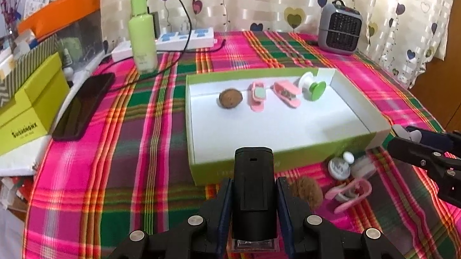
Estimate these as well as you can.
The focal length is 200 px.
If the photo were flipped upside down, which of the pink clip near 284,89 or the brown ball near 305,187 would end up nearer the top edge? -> the brown ball
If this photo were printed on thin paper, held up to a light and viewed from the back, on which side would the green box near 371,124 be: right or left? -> left
